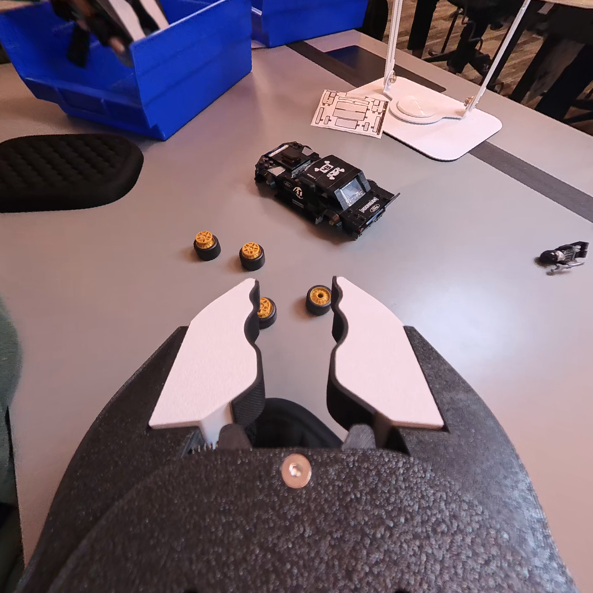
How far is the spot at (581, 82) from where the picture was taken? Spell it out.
one thousand two hundred ninety-six millimetres

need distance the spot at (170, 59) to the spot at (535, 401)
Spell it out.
five hundred fourteen millimetres

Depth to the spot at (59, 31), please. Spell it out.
three hundred fifty-one millimetres

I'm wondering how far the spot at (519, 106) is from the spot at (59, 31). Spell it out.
seven hundred fourteen millimetres

